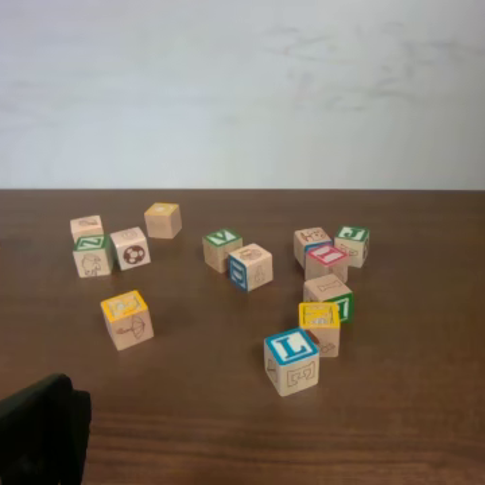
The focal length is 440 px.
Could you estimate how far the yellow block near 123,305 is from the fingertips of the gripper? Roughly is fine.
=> 29 centimetres
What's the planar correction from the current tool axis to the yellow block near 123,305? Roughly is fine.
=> left: 14 centimetres / down: 12 centimetres
